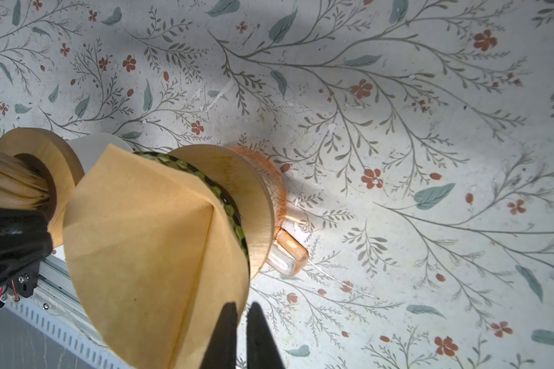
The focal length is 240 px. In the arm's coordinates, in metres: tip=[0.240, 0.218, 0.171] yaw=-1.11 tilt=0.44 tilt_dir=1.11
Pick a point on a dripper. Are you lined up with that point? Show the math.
Dripper: pixel (245, 191)
Where the gripper would land: (267, 250)
Gap right in the picture ≈ -0.014 m
Gap up in the picture ≈ 0.036 m
Picture right, in the arm's axes = (cos(yaw), sin(yaw)) = (cos(-1.11), sin(-1.11)) = (0.445, -0.896)
Picture up, in the arm's axes = (-sin(yaw), cos(yaw)) = (0.896, 0.445)
Move = gap right × picture right + gap up × picture up = -0.014 × (0.445, -0.896) + 0.036 × (0.896, 0.445) = (0.026, 0.029) m
New position = tip + move = (0.240, 0.218) + (0.026, 0.029) = (0.266, 0.247) m
Length of the move = √(0.026² + 0.029²) = 0.039 m
Lined up (within 0.02 m)? 0.039 ≥ 0.02, so no
